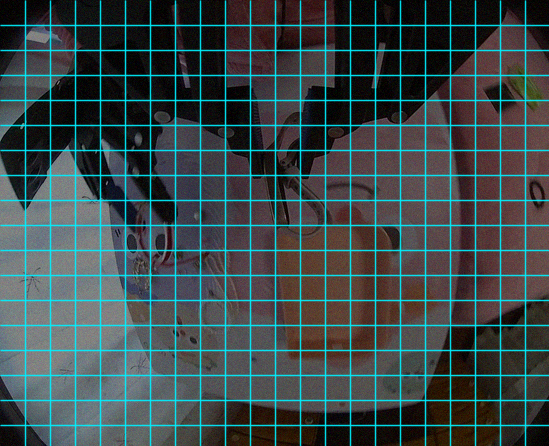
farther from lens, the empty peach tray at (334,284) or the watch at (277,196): The empty peach tray
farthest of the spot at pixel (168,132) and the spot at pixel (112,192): The spot at pixel (168,132)
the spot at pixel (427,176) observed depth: 0.228 meters
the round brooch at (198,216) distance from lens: 0.313 meters
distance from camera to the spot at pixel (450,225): 0.225 meters
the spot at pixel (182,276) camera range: 0.339 meters
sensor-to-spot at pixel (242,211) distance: 0.296 meters
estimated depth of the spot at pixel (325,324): 0.282 meters
